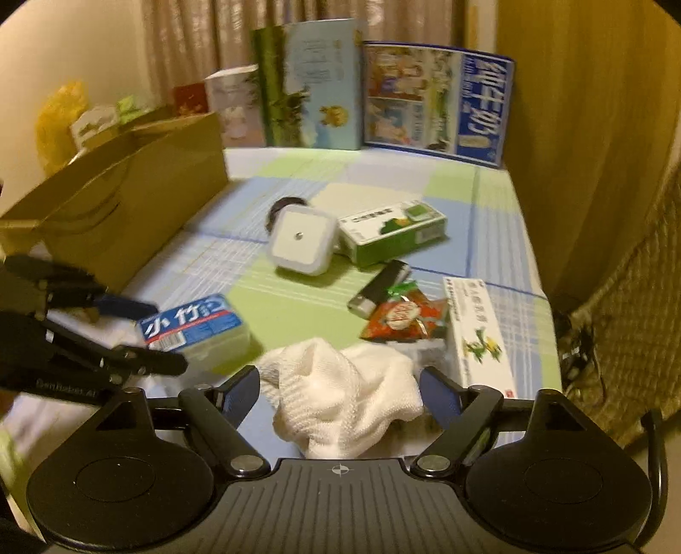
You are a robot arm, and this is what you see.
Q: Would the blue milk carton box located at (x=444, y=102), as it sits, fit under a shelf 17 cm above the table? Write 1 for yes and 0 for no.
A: 0
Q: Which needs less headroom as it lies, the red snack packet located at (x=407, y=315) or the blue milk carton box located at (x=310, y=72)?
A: The red snack packet
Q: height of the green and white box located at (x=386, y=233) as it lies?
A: 3.2 cm
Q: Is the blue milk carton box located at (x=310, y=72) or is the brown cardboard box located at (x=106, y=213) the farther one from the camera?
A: The blue milk carton box
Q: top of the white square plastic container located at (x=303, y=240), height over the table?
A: 4.9 cm
